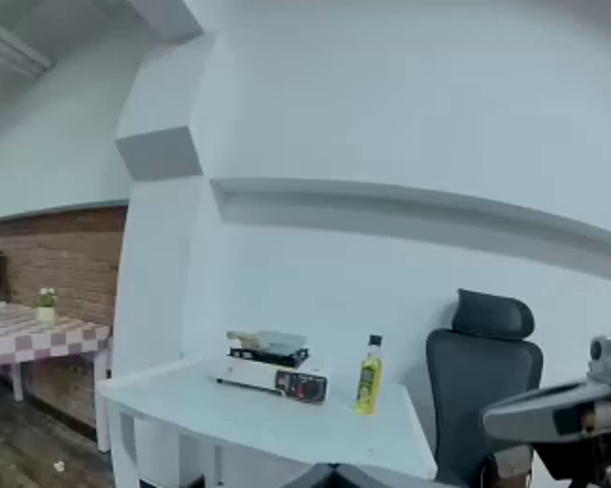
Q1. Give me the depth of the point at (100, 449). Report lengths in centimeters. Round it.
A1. The point at (100, 449) sits about 115 centimeters away.

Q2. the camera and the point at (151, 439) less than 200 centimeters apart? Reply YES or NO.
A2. YES

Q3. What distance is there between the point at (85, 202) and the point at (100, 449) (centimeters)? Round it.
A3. ~137 centimeters

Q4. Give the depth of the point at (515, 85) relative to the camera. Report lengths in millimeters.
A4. It's 991 millimeters away.

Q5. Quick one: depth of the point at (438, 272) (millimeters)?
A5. Estimated at 1028 millimeters.

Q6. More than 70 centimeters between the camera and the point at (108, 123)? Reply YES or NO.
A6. YES

